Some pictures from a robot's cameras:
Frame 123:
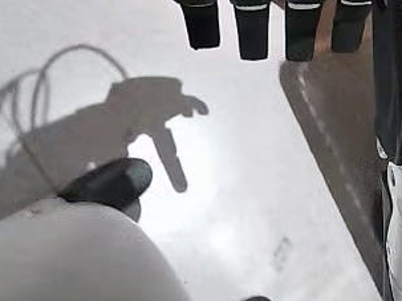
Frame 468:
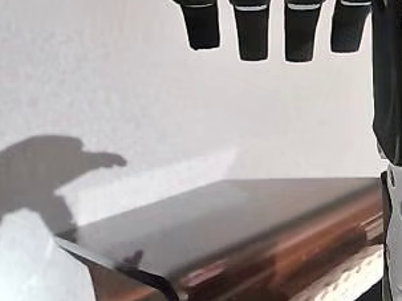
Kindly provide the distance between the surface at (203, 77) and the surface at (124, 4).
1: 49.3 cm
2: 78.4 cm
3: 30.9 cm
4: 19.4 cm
4
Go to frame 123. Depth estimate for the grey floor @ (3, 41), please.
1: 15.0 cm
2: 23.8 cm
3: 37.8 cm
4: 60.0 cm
4
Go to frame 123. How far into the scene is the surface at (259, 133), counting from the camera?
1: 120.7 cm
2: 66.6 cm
2
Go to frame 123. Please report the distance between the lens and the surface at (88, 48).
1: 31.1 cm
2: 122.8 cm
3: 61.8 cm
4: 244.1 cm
3
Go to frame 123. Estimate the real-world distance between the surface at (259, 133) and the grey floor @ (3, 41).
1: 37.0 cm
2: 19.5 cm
1
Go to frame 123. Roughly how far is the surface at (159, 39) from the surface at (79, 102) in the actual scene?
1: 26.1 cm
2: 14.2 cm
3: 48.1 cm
2
